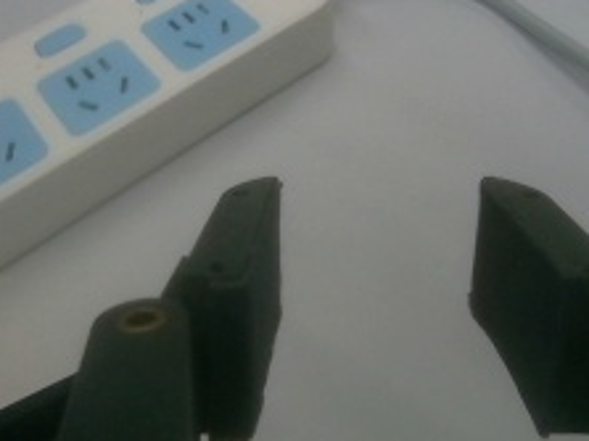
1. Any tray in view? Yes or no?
No.
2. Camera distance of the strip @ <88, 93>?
Roughly 20 centimeters.
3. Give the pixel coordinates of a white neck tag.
Not in view.
